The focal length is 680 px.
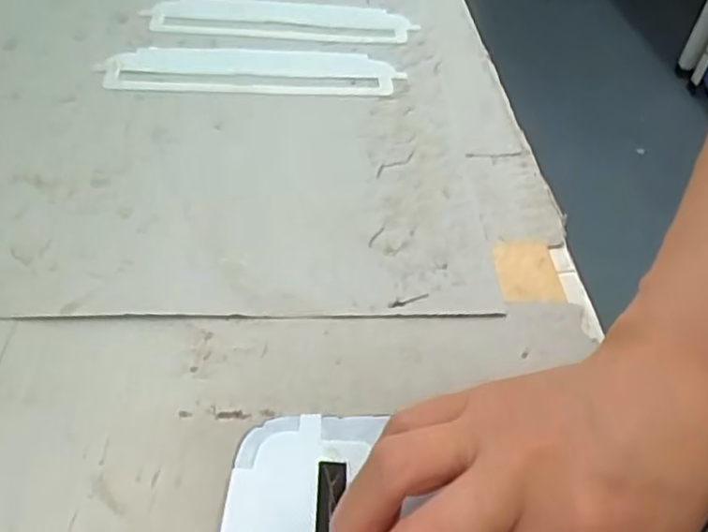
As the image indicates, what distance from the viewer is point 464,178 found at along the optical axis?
0.369 m

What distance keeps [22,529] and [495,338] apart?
195 millimetres

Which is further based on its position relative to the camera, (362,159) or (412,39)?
(412,39)

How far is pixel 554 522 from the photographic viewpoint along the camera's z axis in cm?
19.4

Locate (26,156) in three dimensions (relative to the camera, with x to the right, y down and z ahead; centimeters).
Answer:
(-17.3, -5.8, 36.0)

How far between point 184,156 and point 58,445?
0.173m

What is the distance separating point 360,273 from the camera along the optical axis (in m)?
0.314

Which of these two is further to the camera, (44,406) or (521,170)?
(521,170)

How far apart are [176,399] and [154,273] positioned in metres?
0.067

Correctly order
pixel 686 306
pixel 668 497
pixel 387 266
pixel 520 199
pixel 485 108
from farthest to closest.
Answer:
pixel 485 108
pixel 520 199
pixel 387 266
pixel 686 306
pixel 668 497

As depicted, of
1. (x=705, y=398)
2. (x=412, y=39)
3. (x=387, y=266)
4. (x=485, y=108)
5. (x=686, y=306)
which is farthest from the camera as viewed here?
(x=412, y=39)

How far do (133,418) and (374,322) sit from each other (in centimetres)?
10.6

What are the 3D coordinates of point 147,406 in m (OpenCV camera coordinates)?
(-0.081, 0.055, 0.266)

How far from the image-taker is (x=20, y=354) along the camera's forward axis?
10.94 inches

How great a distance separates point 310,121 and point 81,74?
146 mm

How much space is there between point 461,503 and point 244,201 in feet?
0.660

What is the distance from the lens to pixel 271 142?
38.2 centimetres

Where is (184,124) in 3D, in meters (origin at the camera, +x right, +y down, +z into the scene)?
(-0.097, -0.081, 0.390)

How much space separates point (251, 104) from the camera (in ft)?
1.339

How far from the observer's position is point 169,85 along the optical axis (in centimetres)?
41.5

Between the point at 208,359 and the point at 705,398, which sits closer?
the point at 705,398

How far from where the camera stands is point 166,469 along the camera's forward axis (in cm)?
24.9

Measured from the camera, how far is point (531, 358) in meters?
0.291
